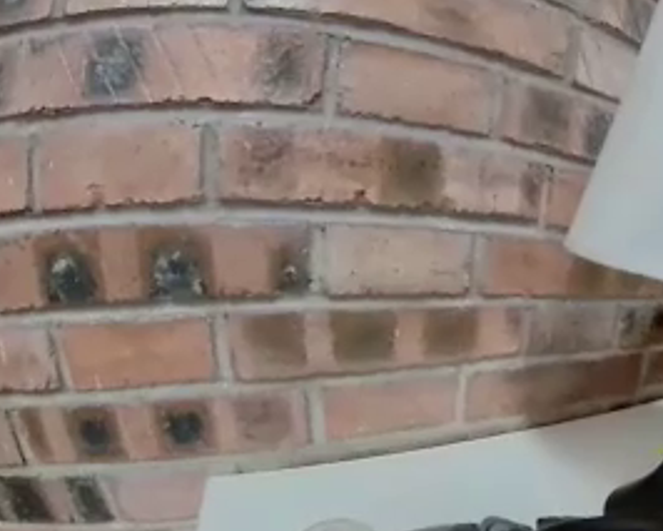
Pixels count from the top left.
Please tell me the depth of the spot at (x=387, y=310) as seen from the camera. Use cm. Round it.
27 centimetres from the camera.

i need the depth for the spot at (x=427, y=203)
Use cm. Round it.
Depth: 26 centimetres.

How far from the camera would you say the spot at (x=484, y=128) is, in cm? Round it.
Approximately 25 centimetres.

